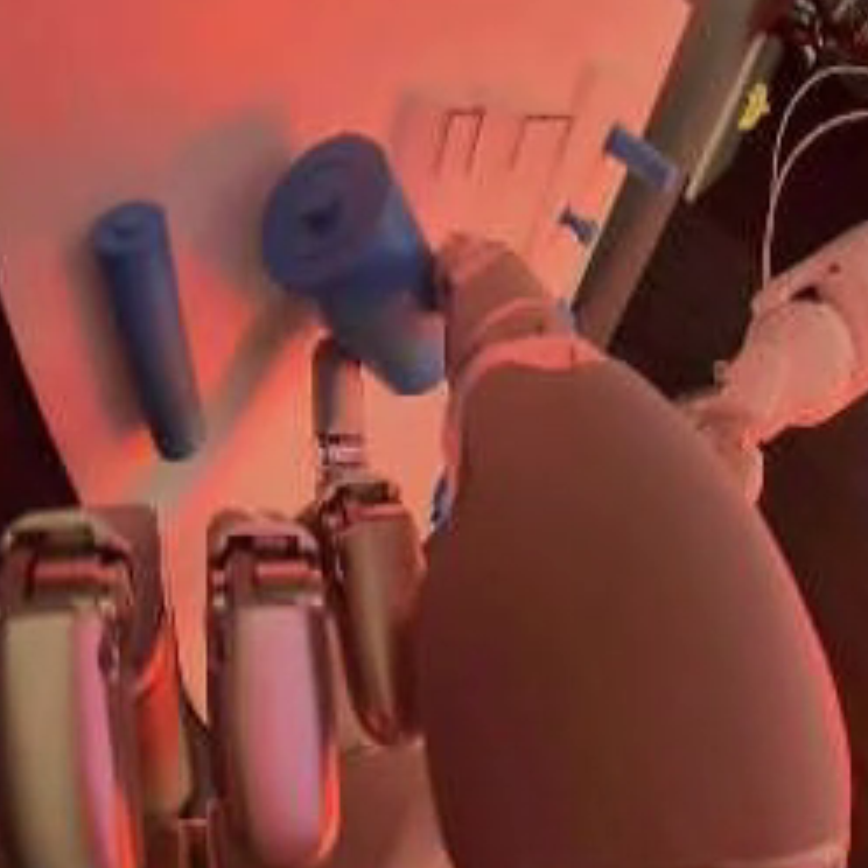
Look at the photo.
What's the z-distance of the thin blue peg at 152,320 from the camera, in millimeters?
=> 77
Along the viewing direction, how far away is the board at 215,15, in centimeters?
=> 6.7
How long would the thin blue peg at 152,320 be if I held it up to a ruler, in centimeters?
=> 4.9
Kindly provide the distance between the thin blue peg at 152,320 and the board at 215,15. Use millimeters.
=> 49
